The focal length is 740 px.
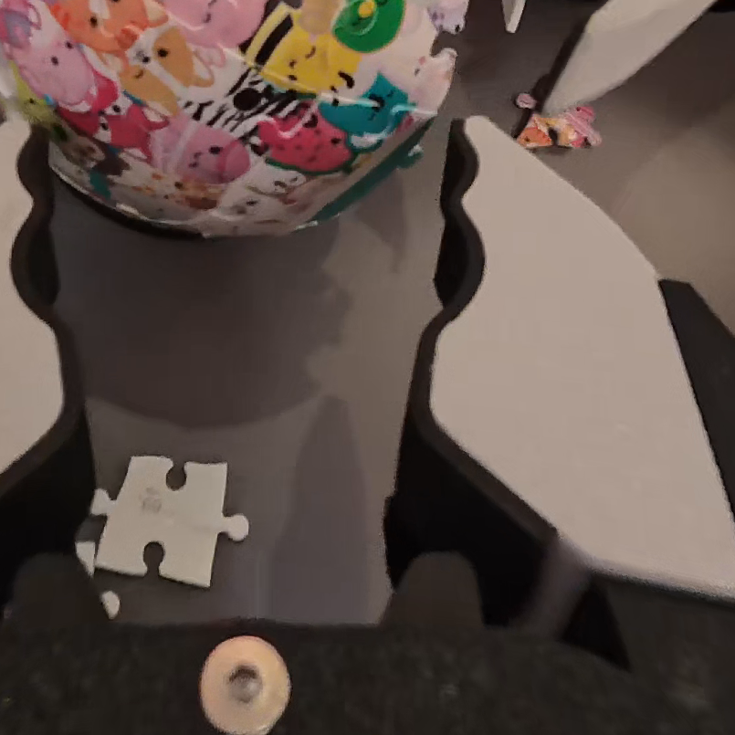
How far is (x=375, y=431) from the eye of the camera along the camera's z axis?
22.3cm

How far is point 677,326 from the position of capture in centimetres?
9.0

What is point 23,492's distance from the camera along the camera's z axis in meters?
0.068

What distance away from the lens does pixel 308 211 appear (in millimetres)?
144

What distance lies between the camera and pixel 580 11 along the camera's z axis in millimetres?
296

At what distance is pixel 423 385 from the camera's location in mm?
80
